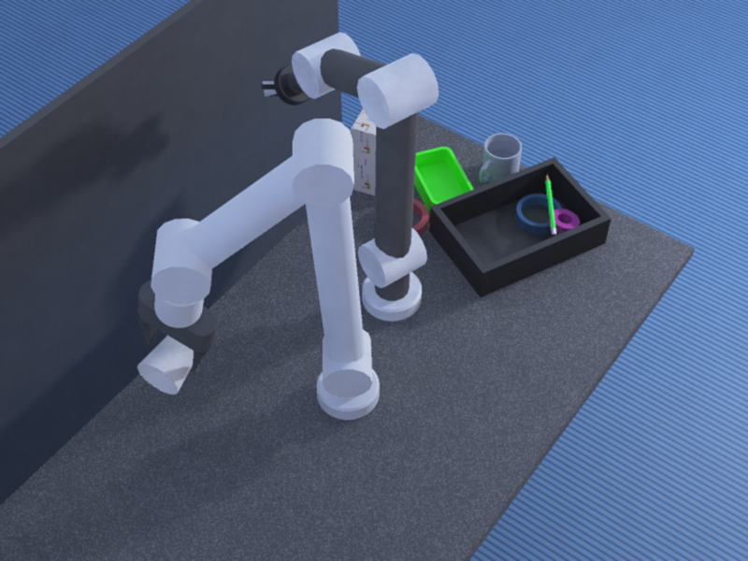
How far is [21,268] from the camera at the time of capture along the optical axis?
6.554ft

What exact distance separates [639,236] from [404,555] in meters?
0.863

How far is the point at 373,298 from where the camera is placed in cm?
212.9

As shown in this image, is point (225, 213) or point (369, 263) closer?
point (225, 213)

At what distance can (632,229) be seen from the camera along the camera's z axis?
2288 mm

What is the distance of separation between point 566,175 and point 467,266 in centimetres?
30.6

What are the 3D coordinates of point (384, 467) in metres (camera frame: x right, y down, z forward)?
(0.019, 0.325, 1.932)

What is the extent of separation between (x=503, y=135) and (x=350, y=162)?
34.52 inches

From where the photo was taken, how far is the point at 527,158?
11.458 ft

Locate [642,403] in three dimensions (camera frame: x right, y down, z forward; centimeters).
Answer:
(70.4, 32.2, 290.3)

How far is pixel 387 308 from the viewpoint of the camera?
2.114 metres

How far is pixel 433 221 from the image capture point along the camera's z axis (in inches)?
88.38

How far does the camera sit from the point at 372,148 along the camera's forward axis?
2.248 m

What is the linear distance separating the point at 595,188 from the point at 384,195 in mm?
1646

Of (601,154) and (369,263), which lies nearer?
(369,263)

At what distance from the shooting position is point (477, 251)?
2.248m

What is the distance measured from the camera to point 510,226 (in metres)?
2.291

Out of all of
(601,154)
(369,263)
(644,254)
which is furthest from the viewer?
(601,154)

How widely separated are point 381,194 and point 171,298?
1.484ft

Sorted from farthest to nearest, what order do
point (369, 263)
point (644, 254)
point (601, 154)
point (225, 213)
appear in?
point (601, 154) → point (644, 254) → point (369, 263) → point (225, 213)

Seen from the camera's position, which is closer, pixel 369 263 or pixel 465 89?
pixel 369 263

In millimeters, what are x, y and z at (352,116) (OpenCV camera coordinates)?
(-69, -536, 3621)

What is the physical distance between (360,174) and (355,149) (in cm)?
7.0
